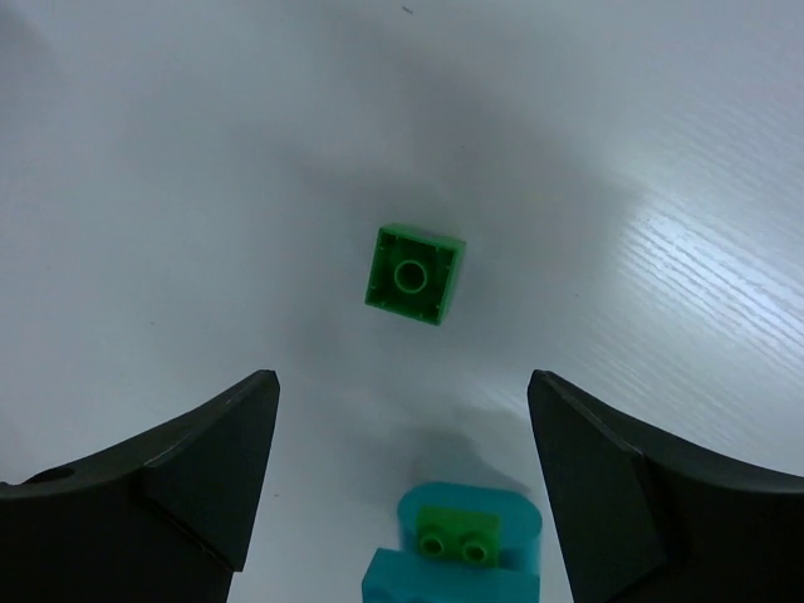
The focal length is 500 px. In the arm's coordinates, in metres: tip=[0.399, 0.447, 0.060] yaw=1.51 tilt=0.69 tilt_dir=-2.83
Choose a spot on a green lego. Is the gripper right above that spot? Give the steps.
Green lego: at (417, 263)
Going straight down, the gripper lands at: (449, 323)
Gap right in the picture ≈ -0.009 m
Gap up in the picture ≈ 0.029 m
Picture right, in the arm's axes = (cos(yaw), sin(yaw)) = (cos(1.51), sin(1.51)) = (0.061, 0.998)
Picture up, in the arm's axes = (-sin(yaw), cos(yaw)) = (-0.998, 0.061)
Move = gap right · picture right + gap up · picture up = -0.009 · (0.061, 0.998) + 0.029 · (-0.998, 0.061) = (-0.029, -0.007) m
Target = tip + move = (0.399, 0.447) + (-0.029, -0.007) = (0.370, 0.440) m
Distance to move = √((-0.029)² + (-0.007)²) = 0.030 m
Lined up (within 0.02 m)? 0.030 ≥ 0.02, so no
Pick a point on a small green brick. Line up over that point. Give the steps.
Small green brick: at (450, 534)
Going straight down, the gripper lands at: (449, 323)
Gap right in the picture ≈ 0.010 m
Gap up in the picture ≈ -0.071 m
Picture right, in the arm's axes = (cos(yaw), sin(yaw)) = (cos(1.51), sin(1.51)) = (0.061, 0.998)
Picture up, in the arm's axes = (-sin(yaw), cos(yaw)) = (-0.998, 0.061)
Move = gap right · picture right + gap up · picture up = 0.010 · (0.061, 0.998) + (-0.071) · (-0.998, 0.061) = (0.071, 0.006) m
Target = tip + move = (0.399, 0.447) + (0.071, 0.006) = (0.470, 0.453) m
Distance to move = √(0.071² + 0.006²) = 0.071 m
Lined up before the move (within 0.02 m)? 0.071 ≥ 0.02, so no
